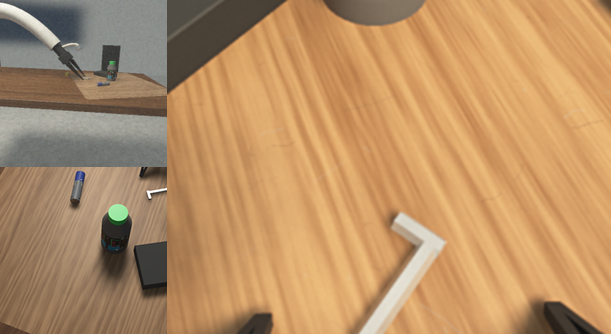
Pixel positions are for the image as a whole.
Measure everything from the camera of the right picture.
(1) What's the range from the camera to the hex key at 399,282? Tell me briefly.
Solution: Maybe 0.147 m.
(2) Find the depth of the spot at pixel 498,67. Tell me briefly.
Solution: That's 0.193 m.
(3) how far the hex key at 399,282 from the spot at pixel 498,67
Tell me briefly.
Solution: I get 0.096 m.
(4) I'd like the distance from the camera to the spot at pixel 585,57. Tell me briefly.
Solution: Its depth is about 0.196 m.
